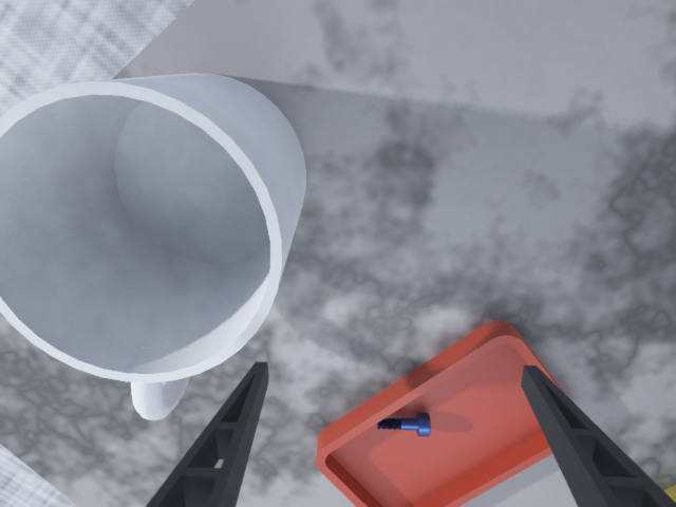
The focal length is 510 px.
Depth to the tray near (463, 424), please.
Options: 26.1 cm | 13.0 cm
26.1 cm
Depth to the mug near (146, 225), please.
Options: 13.7 cm | 22.5 cm
22.5 cm
Depth to the spot at pixel (172, 237), please.
Options: 15.2 cm | 22.6 cm | 33.6 cm | 10.3 cm
22.6 cm
Depth to the spot at pixel (445, 419), please.
Options: 26.0 cm | 15.8 cm | 42.9 cm
26.0 cm
Depth to the bolt near (409, 424), please.
Options: 25.1 cm | 75.1 cm | 129.9 cm | 43.5 cm
25.1 cm
